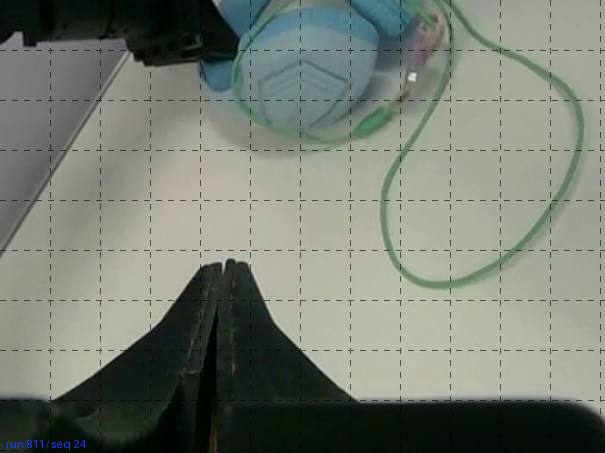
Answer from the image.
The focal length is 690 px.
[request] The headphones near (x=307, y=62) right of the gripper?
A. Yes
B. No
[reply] A. Yes
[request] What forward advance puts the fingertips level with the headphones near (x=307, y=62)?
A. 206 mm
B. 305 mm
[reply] B. 305 mm
